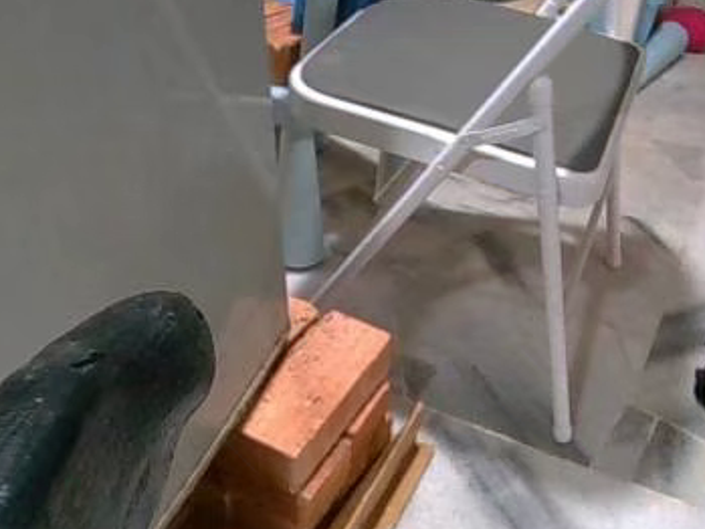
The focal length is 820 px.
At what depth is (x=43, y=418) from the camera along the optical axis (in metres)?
0.070

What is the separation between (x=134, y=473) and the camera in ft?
0.262

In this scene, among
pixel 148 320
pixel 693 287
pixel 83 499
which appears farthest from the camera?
pixel 693 287

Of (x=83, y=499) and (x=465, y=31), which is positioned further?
(x=465, y=31)

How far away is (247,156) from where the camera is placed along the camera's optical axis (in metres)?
0.735

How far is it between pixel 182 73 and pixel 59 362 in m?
0.561

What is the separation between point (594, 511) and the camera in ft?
3.178

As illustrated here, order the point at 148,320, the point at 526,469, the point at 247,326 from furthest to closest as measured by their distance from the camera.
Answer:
the point at 526,469 → the point at 247,326 → the point at 148,320

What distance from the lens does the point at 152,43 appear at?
1.854 ft

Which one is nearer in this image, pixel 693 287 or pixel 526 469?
pixel 526 469

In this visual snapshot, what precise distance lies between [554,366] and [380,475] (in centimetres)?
24.7

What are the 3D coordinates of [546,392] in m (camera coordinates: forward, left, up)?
(1.113, -0.269, -0.178)

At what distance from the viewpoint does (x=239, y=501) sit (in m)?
0.896

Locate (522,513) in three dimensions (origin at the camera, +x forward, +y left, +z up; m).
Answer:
(0.968, -0.206, -0.303)

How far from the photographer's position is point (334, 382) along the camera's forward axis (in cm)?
87.6

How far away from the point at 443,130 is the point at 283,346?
29.1cm

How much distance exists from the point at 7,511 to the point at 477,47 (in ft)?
3.326

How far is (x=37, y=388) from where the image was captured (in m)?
0.072

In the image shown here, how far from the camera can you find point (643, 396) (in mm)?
1109

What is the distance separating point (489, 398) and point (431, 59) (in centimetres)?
45.6

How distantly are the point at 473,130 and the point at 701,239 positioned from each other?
0.741m

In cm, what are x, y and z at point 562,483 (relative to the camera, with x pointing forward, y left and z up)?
(100.1, -26.4, -27.5)
